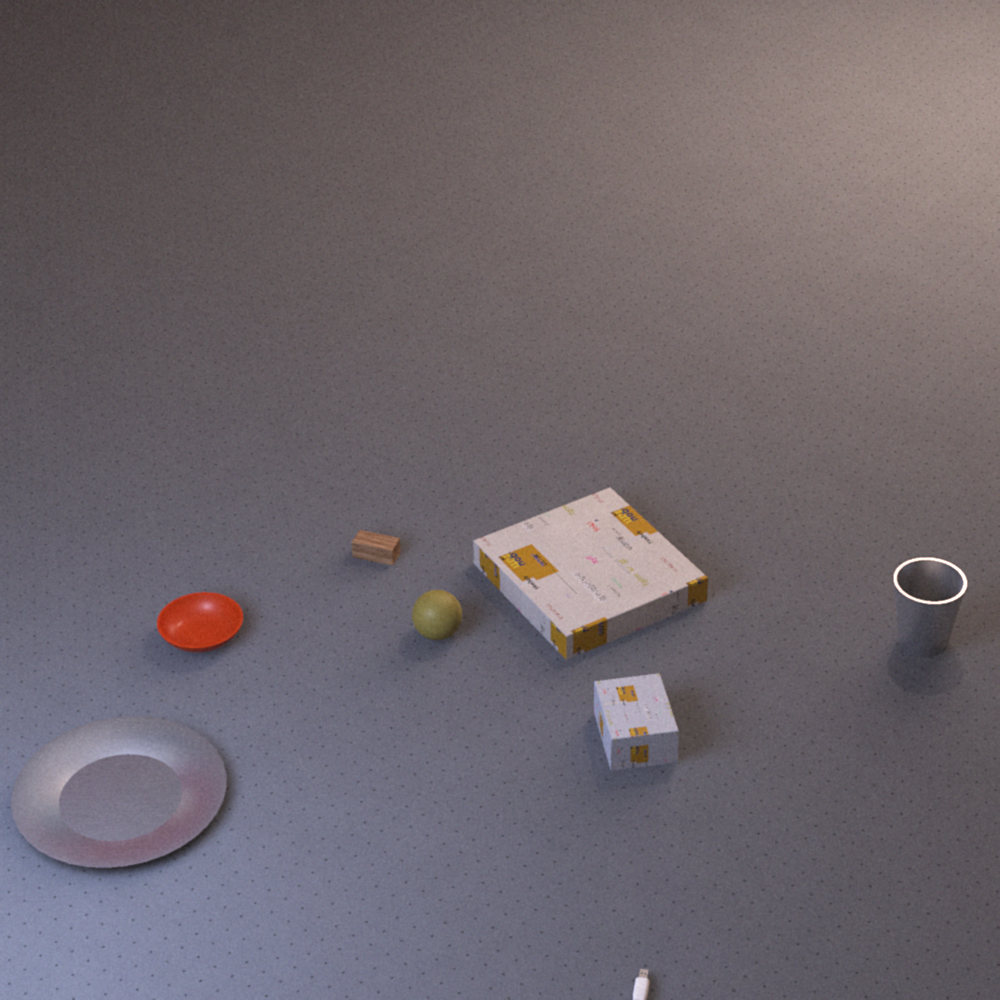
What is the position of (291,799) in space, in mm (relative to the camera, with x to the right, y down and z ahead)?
(-222, 319, 2505)

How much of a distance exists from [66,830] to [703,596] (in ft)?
2.568

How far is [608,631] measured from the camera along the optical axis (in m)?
2.686

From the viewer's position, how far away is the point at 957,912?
7.743 feet

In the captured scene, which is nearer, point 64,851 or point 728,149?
point 64,851

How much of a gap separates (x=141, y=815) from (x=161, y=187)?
134.0 cm

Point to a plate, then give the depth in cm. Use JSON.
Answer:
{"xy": [118, 791], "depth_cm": 251.4}

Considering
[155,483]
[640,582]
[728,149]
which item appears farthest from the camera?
[728,149]

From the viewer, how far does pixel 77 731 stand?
2574 mm

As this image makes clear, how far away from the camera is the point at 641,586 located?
2.720 m

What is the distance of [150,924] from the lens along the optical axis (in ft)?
7.767

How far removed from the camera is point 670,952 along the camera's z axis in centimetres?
232.5

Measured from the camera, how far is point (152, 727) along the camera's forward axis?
2.579 m

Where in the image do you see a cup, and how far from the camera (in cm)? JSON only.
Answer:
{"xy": [927, 604], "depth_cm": 260.5}

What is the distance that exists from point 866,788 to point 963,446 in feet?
2.113

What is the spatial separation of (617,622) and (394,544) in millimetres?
301

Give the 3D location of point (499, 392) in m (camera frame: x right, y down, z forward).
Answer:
(-0.001, -0.142, 3.101)

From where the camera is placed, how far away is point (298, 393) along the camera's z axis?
10.195 feet

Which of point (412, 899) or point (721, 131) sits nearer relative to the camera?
point (412, 899)
